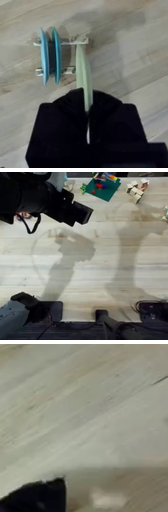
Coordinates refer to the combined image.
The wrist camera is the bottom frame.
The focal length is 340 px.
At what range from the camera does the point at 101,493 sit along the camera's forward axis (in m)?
0.422

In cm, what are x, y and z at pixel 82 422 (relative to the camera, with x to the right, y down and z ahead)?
(-0.3, -0.7, 44.5)

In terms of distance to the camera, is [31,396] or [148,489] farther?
[31,396]

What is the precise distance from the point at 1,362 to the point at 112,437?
18.3cm

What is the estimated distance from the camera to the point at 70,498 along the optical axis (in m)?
0.422

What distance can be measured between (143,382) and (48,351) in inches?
5.31

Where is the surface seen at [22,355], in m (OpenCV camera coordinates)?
(-0.085, -0.097, 0.473)

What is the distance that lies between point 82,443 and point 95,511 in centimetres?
8.7

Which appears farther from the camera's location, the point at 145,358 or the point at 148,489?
the point at 145,358

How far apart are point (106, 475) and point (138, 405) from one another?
99 millimetres

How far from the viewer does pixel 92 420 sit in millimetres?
445

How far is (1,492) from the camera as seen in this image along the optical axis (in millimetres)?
431

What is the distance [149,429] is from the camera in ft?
1.436

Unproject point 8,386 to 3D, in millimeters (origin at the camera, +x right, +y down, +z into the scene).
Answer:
(-101, -55, 463)

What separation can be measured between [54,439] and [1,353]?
0.141 metres

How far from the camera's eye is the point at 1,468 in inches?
17.24

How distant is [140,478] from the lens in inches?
16.70

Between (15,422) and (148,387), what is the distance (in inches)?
7.03

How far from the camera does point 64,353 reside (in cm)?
46.9

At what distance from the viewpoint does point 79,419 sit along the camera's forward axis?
1.465 feet
